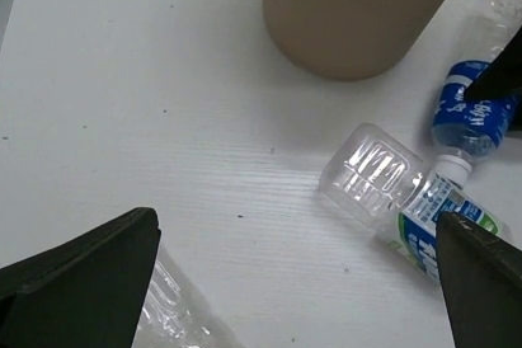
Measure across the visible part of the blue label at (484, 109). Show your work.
True span: about 6.2 cm
Endpoints: (441, 95), (511, 118)
Span in pixels = sqrt((511 - 441)^2 + (118 - 95)^2) = 74 px
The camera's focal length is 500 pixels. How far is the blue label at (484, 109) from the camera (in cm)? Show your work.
Depth = focal length * true span / span in pixels = 500 * 6.2 / 74 = 41.9 cm
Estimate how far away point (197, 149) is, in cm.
44.5
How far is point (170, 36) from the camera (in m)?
0.48
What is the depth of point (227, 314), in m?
0.41
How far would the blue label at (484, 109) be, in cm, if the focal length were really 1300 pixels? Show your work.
Depth = focal length * true span / span in pixels = 1300 * 6.2 / 74 = 108.9 cm
